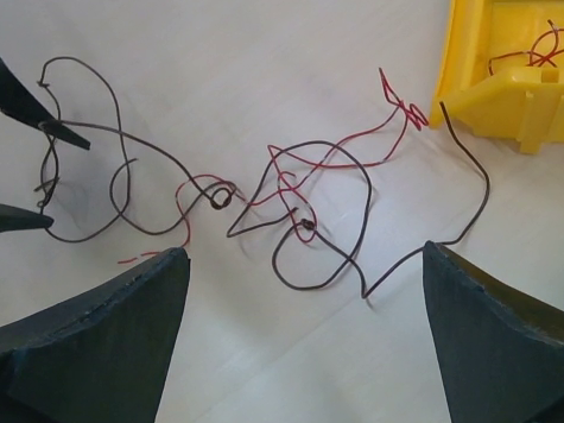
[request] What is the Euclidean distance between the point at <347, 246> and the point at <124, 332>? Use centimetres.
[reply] 19.1 cm.
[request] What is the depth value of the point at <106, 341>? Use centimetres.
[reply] 9.6 cm.
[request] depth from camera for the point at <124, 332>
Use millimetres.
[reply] 104 mm.
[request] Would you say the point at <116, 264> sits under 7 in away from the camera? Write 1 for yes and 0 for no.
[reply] 0
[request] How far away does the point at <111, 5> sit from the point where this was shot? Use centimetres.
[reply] 43.4 cm.
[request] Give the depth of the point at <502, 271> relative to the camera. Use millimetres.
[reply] 245 mm.
